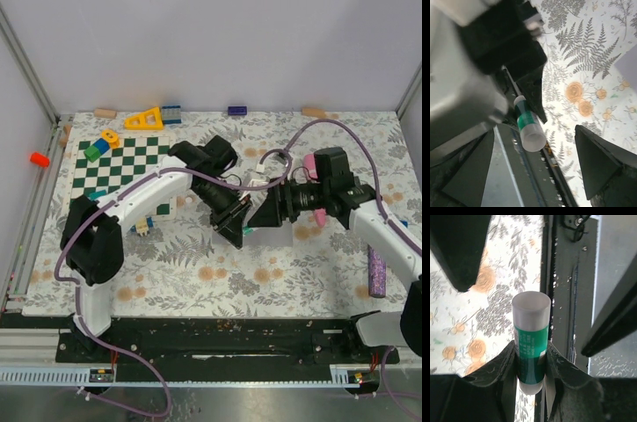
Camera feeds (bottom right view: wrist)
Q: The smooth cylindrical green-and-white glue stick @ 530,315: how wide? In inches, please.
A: approximately 0.7in
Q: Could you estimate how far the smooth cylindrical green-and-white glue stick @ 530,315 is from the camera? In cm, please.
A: approximately 8.8cm
